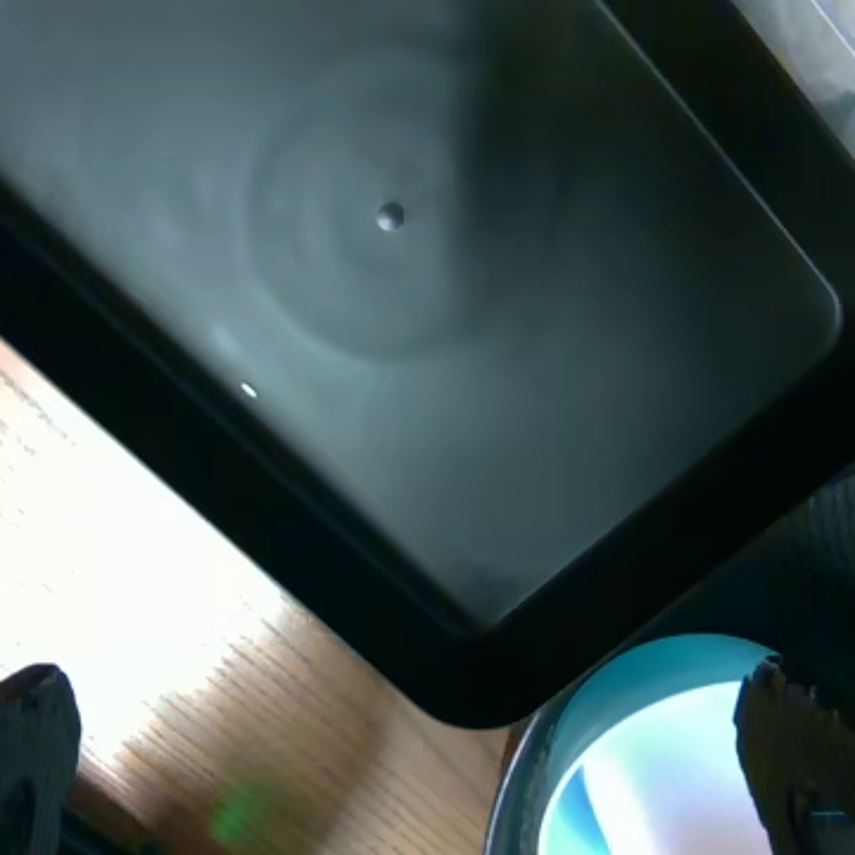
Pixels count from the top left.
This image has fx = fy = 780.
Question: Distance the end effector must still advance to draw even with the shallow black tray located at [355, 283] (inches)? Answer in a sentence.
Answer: The fingertips would draw even with the shallow black tray located at [355, 283] after a forward move of 6.4 inches.

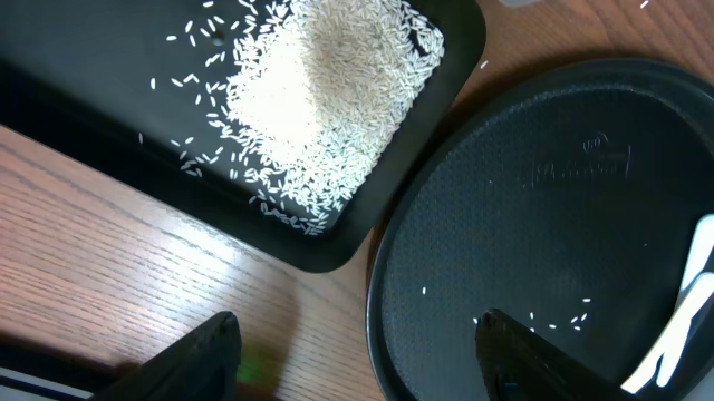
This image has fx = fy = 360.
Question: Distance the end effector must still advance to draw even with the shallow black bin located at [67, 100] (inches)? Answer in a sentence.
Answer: The fingertips would draw even with the shallow black bin located at [67, 100] after a forward move of 5.7 inches.

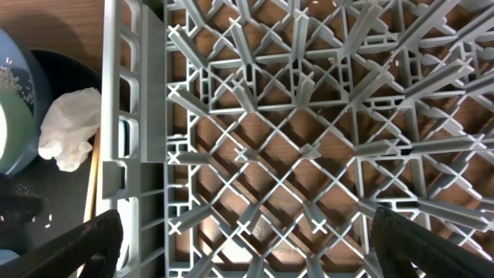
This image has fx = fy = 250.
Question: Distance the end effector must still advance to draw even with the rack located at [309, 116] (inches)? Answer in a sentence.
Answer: The fingertips would draw even with the rack located at [309, 116] after a forward move of 7.3 inches.

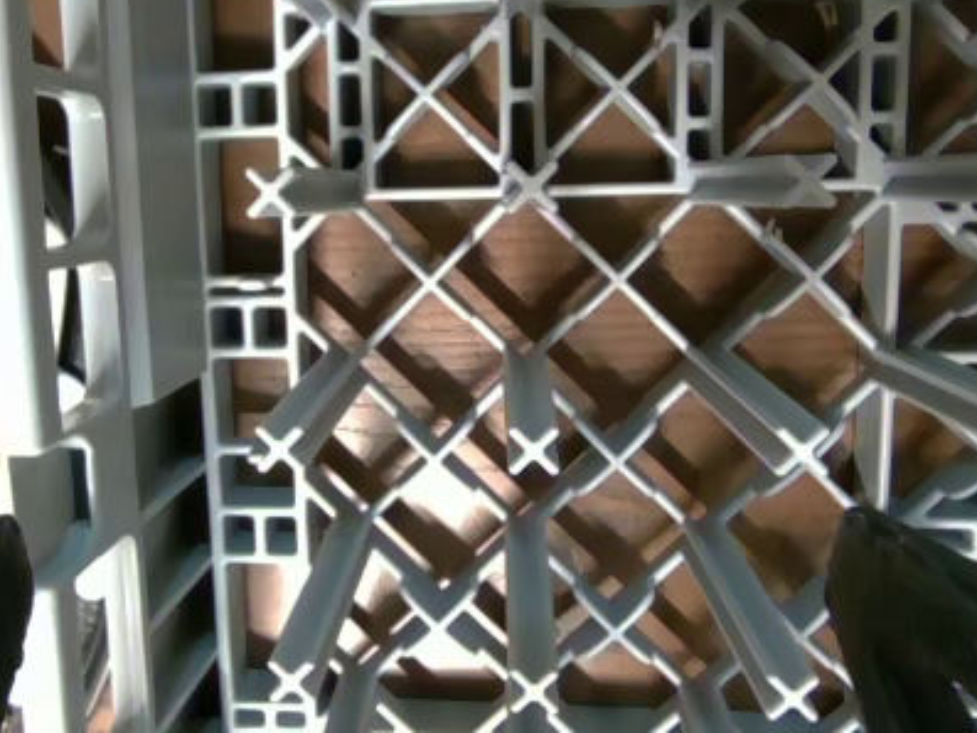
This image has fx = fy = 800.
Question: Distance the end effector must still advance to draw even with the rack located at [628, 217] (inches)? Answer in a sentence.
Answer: The fingertips would draw even with the rack located at [628, 217] after a forward move of 6.3 inches.

